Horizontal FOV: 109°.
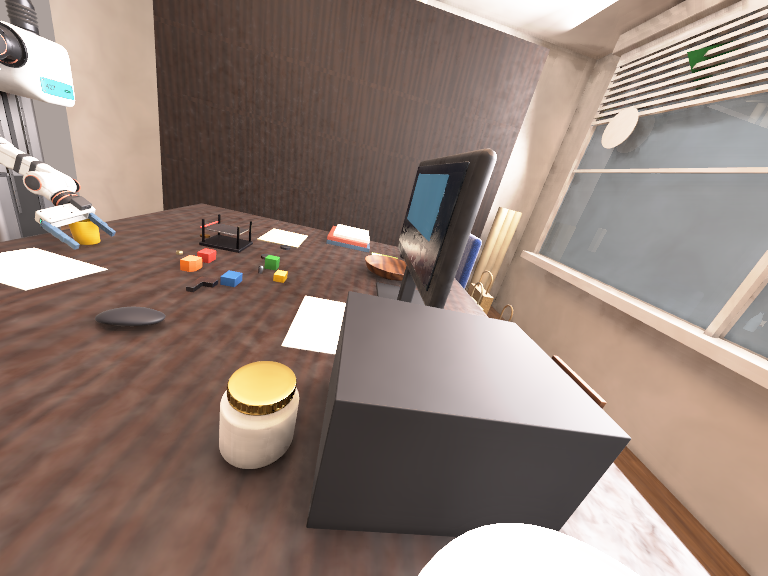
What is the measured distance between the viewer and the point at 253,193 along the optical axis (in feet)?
8.044

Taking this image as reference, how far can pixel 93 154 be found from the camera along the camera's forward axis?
269.1 centimetres

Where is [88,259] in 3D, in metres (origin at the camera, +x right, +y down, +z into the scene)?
(-0.895, -0.086, 0.839)

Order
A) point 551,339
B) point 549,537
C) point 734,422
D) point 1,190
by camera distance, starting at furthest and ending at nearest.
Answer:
1. point 551,339
2. point 734,422
3. point 1,190
4. point 549,537

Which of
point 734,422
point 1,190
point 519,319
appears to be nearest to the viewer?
point 1,190

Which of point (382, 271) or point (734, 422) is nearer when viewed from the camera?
point (382, 271)

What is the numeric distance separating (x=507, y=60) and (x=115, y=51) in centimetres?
333.2

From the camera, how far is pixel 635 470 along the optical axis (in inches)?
63.35

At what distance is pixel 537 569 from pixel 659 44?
3218mm

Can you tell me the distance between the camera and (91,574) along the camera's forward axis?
0.281m

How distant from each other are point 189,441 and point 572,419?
1.771ft

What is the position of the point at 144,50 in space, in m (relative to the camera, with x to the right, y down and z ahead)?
(-2.091, -2.074, 2.420)

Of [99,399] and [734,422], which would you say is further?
[734,422]

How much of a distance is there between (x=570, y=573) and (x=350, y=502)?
0.239 metres

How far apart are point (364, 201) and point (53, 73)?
1.848 m

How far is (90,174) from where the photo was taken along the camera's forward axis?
9.035ft

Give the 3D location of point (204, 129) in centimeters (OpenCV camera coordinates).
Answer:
(-145.3, -128.3, 224.3)

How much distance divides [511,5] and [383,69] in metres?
1.196

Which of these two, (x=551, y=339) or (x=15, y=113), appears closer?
(x=15, y=113)

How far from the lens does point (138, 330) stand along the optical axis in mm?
614

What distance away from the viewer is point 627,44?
2.162 m

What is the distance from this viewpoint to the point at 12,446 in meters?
0.364

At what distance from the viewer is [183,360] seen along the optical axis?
1.858 feet
